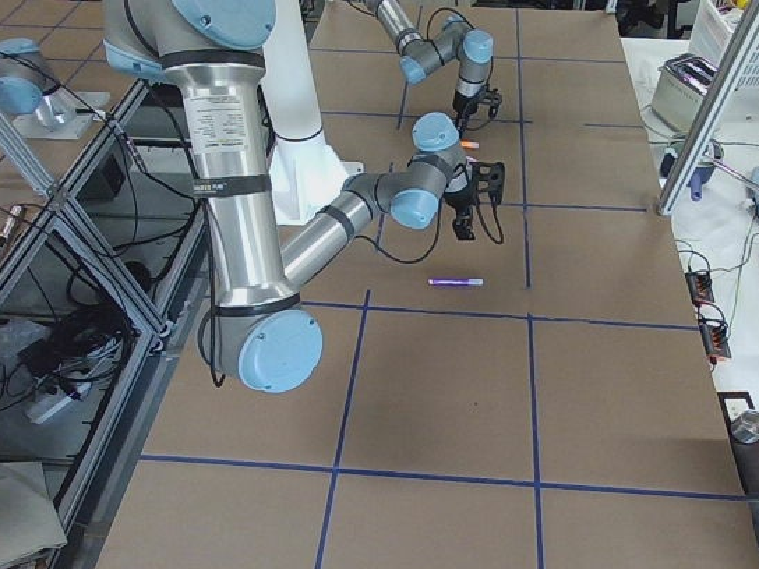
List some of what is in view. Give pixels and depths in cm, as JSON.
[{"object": "purple highlighter pen", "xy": [436, 281], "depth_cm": 129.2}, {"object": "small metal cup", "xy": [749, 427], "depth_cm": 108.5}, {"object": "orange terminal block", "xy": [713, 334], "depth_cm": 128.7}, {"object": "silver white toaster", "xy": [682, 82], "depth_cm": 174.1}]
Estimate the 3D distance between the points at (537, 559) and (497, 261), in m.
0.721
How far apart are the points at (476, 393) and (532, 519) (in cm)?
28.0
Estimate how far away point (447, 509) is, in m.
0.980
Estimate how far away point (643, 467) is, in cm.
102.8
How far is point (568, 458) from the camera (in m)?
1.038
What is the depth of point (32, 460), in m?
1.761
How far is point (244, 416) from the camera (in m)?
1.089
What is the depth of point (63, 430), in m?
1.856
